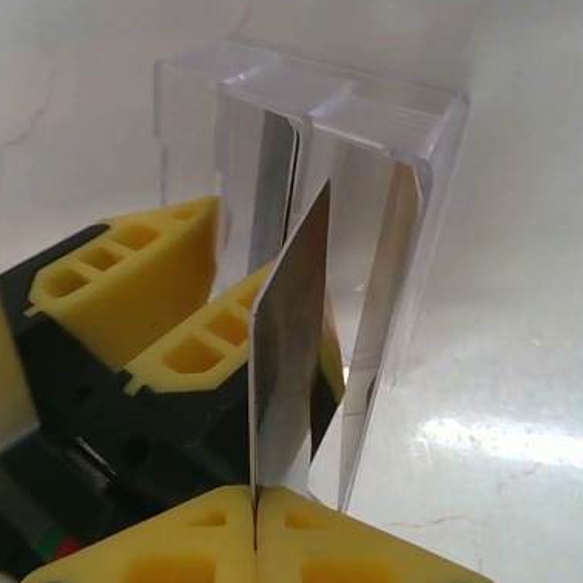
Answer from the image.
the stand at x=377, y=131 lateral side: right
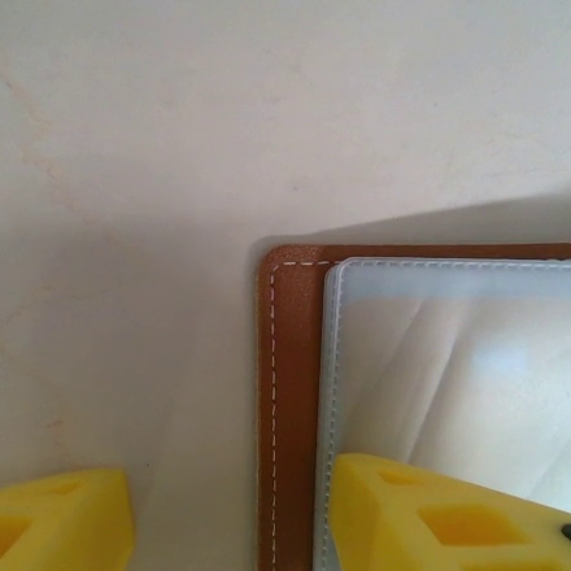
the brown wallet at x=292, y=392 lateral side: right
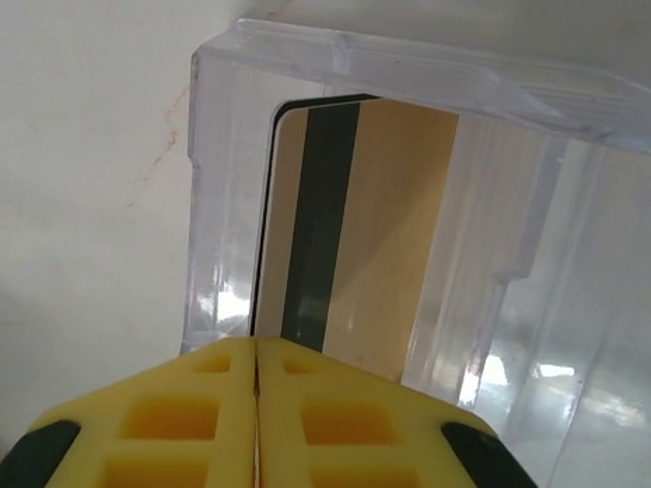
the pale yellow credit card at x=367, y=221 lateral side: right
